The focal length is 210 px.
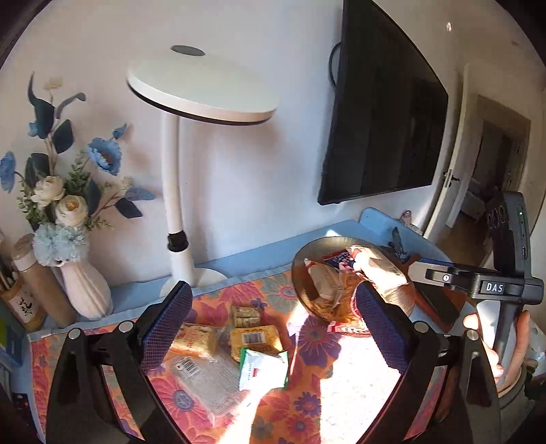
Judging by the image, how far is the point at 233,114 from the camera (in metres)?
0.136

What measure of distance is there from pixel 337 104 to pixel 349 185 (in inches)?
7.89

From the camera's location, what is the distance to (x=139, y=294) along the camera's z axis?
0.370m

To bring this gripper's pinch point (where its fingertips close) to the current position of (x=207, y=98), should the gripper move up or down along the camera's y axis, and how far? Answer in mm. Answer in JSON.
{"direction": "up", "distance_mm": 124}

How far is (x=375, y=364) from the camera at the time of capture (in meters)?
0.282

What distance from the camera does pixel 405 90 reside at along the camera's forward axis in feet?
1.402

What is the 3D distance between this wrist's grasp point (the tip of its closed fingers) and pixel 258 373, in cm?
20.1

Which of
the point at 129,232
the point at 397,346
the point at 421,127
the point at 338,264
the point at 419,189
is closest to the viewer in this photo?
the point at 397,346

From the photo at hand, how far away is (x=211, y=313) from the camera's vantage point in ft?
1.108

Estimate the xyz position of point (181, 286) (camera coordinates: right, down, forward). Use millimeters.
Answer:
(-47, 32, 98)

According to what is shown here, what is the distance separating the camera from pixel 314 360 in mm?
297

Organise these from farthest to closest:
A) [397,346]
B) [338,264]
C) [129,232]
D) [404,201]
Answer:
[404,201]
[338,264]
[129,232]
[397,346]

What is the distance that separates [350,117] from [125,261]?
56.3cm

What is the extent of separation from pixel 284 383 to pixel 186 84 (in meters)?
0.366

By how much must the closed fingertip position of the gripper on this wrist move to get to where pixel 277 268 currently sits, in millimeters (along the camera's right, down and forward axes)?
(10, 66, 352)

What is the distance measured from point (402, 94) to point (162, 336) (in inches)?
27.16

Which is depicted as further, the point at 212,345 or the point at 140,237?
the point at 140,237

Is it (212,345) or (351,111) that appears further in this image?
(351,111)

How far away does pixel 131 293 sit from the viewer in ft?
1.199

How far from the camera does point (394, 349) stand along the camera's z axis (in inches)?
2.48

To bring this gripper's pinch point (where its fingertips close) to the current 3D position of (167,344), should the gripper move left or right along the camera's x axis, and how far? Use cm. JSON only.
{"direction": "left", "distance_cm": 4.7}

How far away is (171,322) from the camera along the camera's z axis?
8.1cm

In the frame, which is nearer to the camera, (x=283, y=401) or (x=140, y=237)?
(x=283, y=401)

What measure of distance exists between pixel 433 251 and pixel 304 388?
547 millimetres

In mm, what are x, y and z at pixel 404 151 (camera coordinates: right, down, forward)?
(437, -245, 572)

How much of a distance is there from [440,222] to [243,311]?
2.078 m

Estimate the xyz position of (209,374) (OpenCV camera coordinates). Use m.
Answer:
(-0.091, 0.214, 0.236)
